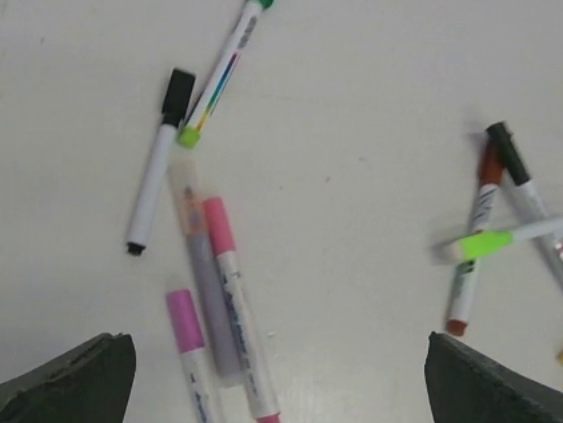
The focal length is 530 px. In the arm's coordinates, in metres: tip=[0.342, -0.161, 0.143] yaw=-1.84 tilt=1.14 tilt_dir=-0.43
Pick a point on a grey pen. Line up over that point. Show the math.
Grey pen: pixel (555, 250)
Where the gripper would land: (203, 371)
Offset right in the image ≈ 0.220 m
Offset up in the image ≈ 0.080 m
Image right, in the arm's axes = (cos(yaw), sin(yaw)) = (cos(-1.84), sin(-1.84)) = (-0.266, -0.964)
Image up, in the arm's axes = (-sin(yaw), cos(yaw)) = (0.964, -0.266)
Move = offset right × image right + offset up × image up = 0.220 × (-0.266, -0.964) + 0.080 × (0.964, -0.266) = (0.019, -0.233) m
Goal = tip + move = (0.342, -0.161) + (0.019, -0.233) = (0.361, -0.394) m
Length of the move = √(0.019² + (-0.233)²) = 0.234 m
Lined up already (within 0.02 m)? 0.234 ≥ 0.02, so no
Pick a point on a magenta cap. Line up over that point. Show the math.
Magenta cap: pixel (182, 304)
Where the gripper would land: (203, 371)
Offset right in the image ≈ -0.012 m
Offset up in the image ≈ 0.033 m
Image right, in the arm's axes = (cos(yaw), sin(yaw)) = (cos(-1.84), sin(-1.84)) = (-0.266, -0.964)
Image up, in the arm's axes = (-sin(yaw), cos(yaw)) = (0.964, -0.266)
Move = offset right × image right + offset up × image up = -0.012 × (-0.266, -0.964) + 0.033 × (0.964, -0.266) = (0.035, 0.003) m
Goal = tip + move = (0.342, -0.161) + (0.035, 0.003) = (0.377, -0.158) m
Length of the move = √(0.035² + 0.003²) = 0.035 m
Lined up already (within 0.02 m)? 0.035 ≥ 0.02, so no
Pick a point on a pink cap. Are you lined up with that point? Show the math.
Pink cap: pixel (214, 207)
Where the gripper would land: (203, 371)
Offset right in the image ≈ 0.002 m
Offset up in the image ≈ 0.084 m
Image right, in the arm's axes = (cos(yaw), sin(yaw)) = (cos(-1.84), sin(-1.84)) = (-0.266, -0.964)
Image up, in the arm's axes = (-sin(yaw), cos(yaw)) = (0.964, -0.266)
Move = offset right × image right + offset up × image up = 0.002 × (-0.266, -0.964) + 0.084 × (0.964, -0.266) = (0.080, -0.024) m
Goal = tip + move = (0.342, -0.161) + (0.080, -0.024) = (0.422, -0.185) m
Length of the move = √(0.080² + (-0.024)²) = 0.084 m
Lined up (within 0.02 m)? 0.084 ≥ 0.02, so no
